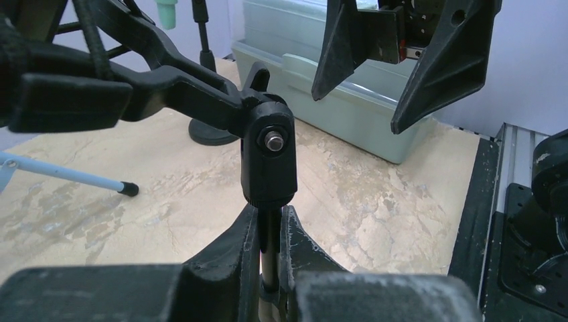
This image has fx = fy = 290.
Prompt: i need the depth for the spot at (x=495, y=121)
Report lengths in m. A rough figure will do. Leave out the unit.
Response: 0.60

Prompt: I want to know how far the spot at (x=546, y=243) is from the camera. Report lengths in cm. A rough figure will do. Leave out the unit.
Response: 34

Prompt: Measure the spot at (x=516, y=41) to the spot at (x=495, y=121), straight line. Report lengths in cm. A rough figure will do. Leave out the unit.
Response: 16

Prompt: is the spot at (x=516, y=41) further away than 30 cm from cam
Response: Yes.

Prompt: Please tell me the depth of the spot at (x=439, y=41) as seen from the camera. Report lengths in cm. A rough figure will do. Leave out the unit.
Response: 19

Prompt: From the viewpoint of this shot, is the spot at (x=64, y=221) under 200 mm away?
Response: No.

